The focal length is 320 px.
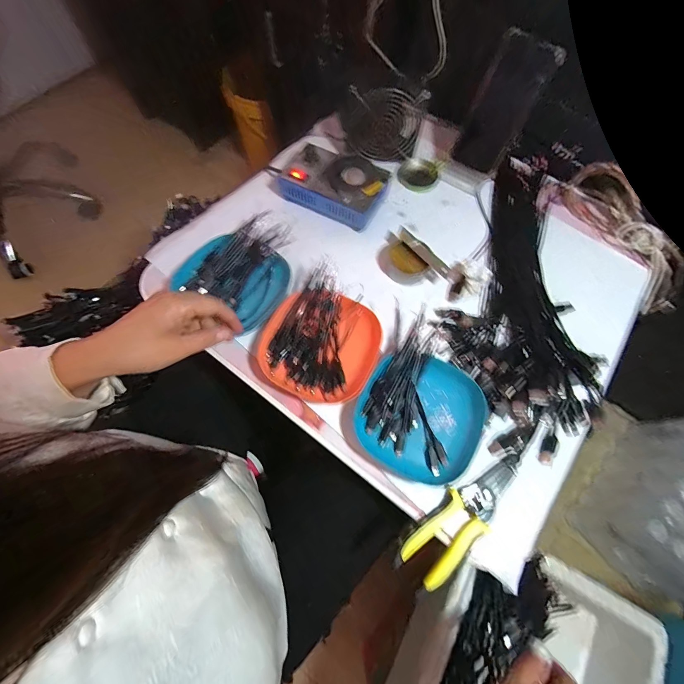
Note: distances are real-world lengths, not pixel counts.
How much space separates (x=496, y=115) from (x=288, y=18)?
1.664ft

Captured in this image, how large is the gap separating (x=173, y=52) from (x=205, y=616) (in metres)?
1.284

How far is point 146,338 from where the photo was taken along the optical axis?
29.4 cm

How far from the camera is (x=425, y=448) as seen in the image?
376mm

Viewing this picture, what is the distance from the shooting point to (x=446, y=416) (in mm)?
392

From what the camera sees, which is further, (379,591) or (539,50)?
(379,591)

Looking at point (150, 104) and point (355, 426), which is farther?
point (150, 104)

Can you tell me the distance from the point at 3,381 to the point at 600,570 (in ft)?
3.607

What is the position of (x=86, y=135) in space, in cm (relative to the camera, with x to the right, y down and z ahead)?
(-91.9, -74.2, 115.7)

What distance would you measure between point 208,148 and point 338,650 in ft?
5.264

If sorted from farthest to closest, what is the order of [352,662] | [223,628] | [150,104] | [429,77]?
1. [150,104]
2. [352,662]
3. [429,77]
4. [223,628]

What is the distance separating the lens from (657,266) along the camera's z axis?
0.479m

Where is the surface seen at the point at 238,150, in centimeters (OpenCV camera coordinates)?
(-40.6, -74.9, 126.2)

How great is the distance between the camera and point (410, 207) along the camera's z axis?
51.8 cm

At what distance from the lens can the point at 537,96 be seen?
460mm

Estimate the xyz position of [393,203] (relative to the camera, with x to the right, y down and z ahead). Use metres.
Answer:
(0.082, -0.221, 0.514)

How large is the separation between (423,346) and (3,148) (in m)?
1.643

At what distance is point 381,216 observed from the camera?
0.507 m

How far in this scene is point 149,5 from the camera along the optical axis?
0.754 m

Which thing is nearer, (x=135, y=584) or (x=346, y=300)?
(x=135, y=584)

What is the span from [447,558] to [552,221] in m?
0.511

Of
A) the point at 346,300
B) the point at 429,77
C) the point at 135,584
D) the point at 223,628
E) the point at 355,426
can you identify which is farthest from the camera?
the point at 429,77

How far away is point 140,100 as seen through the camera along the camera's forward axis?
1094mm
